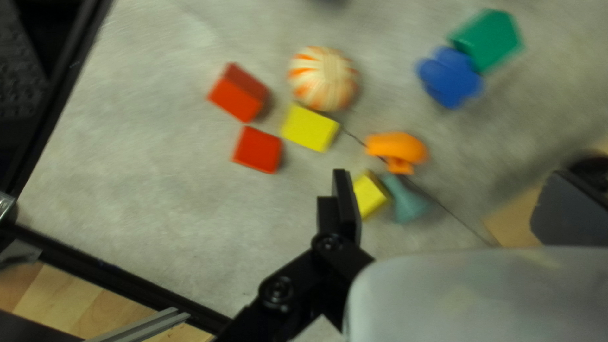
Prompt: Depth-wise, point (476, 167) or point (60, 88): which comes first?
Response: point (60, 88)

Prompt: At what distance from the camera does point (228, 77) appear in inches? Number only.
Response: 11.1

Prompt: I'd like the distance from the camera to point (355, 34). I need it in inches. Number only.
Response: 11.7

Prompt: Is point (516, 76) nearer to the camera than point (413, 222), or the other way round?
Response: point (516, 76)

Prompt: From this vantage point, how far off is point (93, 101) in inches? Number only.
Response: 12.2

